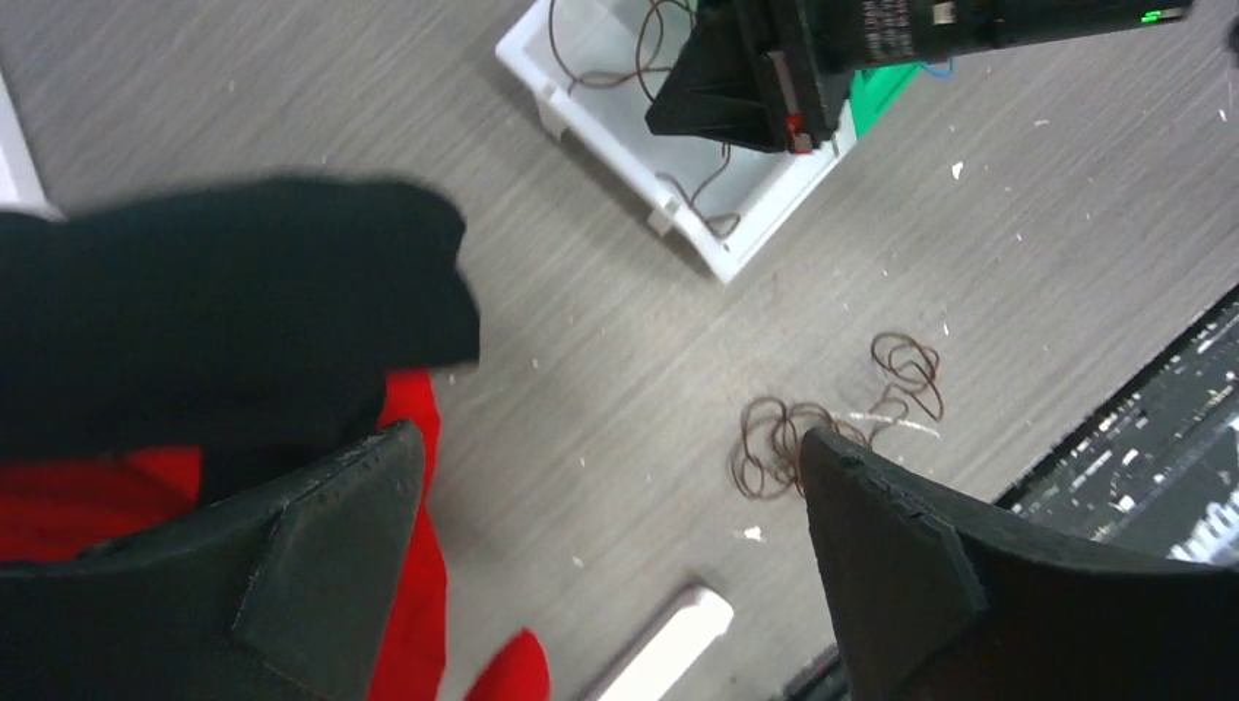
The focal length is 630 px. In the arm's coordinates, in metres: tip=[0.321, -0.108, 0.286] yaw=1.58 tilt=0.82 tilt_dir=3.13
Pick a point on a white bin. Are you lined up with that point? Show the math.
White bin: pixel (767, 181)
Spot straight below the gripper: (603, 360)
Error right in the image ≈ 0.098 m
Error up in the image ≈ 0.109 m
Image right, in the arm's axes = (cos(yaw), sin(yaw)) = (cos(1.58), sin(1.58)) = (-0.009, 1.000)
Image up, in the arm's axes = (-sin(yaw), cos(yaw)) = (-1.000, -0.009)
Move = error right × image right + error up × image up = 0.098 × (-0.009, 1.000) + 0.109 × (-1.000, -0.009) = (-0.110, 0.097) m
Goal = tip + move = (0.321, -0.108) + (-0.110, 0.097) = (0.211, -0.011) m
Distance to move = √((-0.110)² + 0.097²) = 0.147 m
Lined up (within 0.02 m)? 0.147 ≥ 0.02, so no
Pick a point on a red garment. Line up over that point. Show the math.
Red garment: pixel (75, 503)
Spot straight below the gripper: (603, 360)
Error right in the image ≈ -0.273 m
Error up in the image ≈ -0.068 m
Image right, in the arm's axes = (cos(yaw), sin(yaw)) = (cos(1.58), sin(1.58)) = (-0.009, 1.000)
Image up, in the arm's axes = (-sin(yaw), cos(yaw)) = (-1.000, -0.009)
Move = error right × image right + error up × image up = -0.273 × (-0.009, 1.000) + (-0.068) × (-1.000, -0.009) = (0.070, -0.272) m
Goal = tip + move = (0.321, -0.108) + (0.070, -0.272) = (0.391, -0.380) m
Distance to move = √(0.070² + (-0.272)²) = 0.281 m
Already lined up (within 0.02 m)? 0.281 ≥ 0.02, so no
